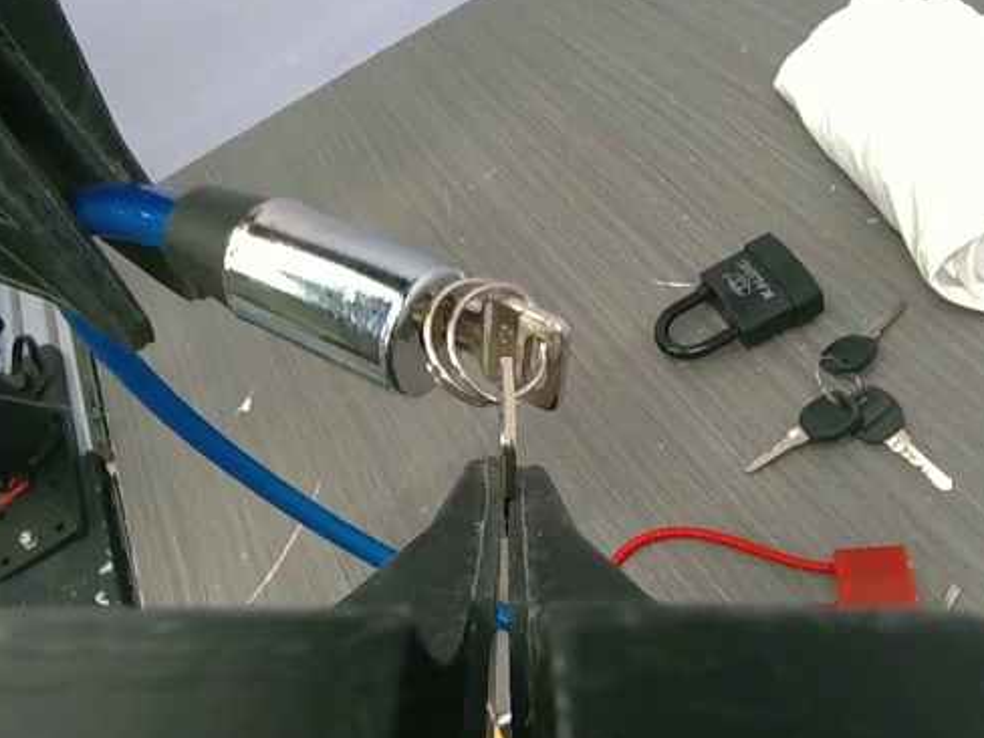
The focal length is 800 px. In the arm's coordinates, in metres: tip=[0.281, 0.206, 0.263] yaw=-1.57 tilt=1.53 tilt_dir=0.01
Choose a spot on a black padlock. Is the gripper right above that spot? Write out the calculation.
Black padlock: at (763, 293)
Spot straight below the gripper: (505, 478)
Gap right in the image ≈ 0.087 m
Gap up in the image ≈ 0.227 m
Image right, in the arm's axes = (cos(yaw), sin(yaw)) = (cos(-1.57), sin(-1.57)) = (0.001, -1.000)
Image up, in the arm's axes = (-sin(yaw), cos(yaw)) = (1.000, 0.001)
Move = gap right × image right + gap up × image up = 0.087 × (0.001, -1.000) + 0.227 × (1.000, 0.001) = (0.227, -0.087) m
Target = tip + move = (0.281, 0.206) + (0.227, -0.087) = (0.508, 0.119) m
Distance to move = √(0.227² + (-0.087)²) = 0.243 m
Lined up (within 0.02 m)? 0.243 ≥ 0.02, so no
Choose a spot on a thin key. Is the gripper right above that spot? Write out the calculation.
Thin key: at (847, 353)
Spot straight below the gripper: (505, 478)
Gap right in the image ≈ 0.123 m
Gap up in the image ≈ 0.188 m
Image right, in the arm's axes = (cos(yaw), sin(yaw)) = (cos(-1.57), sin(-1.57)) = (0.001, -1.000)
Image up, in the arm's axes = (-sin(yaw), cos(yaw)) = (1.000, 0.001)
Move = gap right × image right + gap up × image up = 0.123 × (0.001, -1.000) + 0.188 × (1.000, 0.001) = (0.188, -0.123) m
Target = tip + move = (0.281, 0.206) + (0.188, -0.123) = (0.469, 0.083) m
Distance to move = √(0.188² + (-0.123)²) = 0.225 m
Lined up (within 0.02 m)? 0.225 ≥ 0.02, so no
